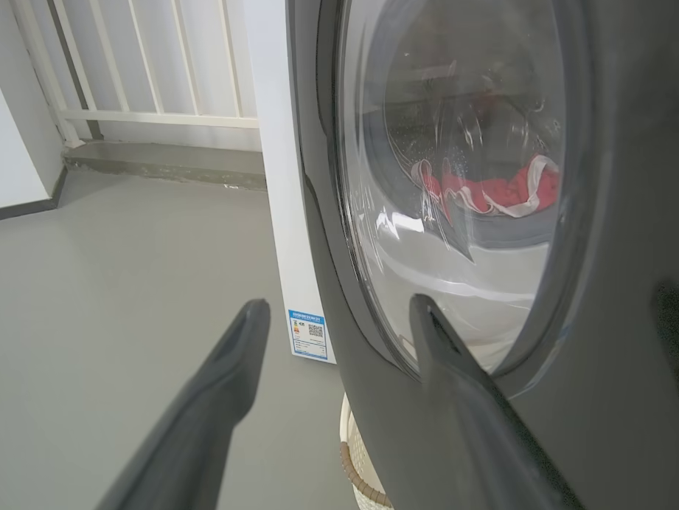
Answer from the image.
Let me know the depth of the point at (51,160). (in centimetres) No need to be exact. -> 119
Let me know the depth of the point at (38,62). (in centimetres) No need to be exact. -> 111
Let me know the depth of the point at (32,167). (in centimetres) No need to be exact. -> 110
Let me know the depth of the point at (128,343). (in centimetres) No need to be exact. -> 72
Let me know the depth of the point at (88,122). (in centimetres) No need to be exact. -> 128
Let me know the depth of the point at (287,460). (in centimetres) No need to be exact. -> 53
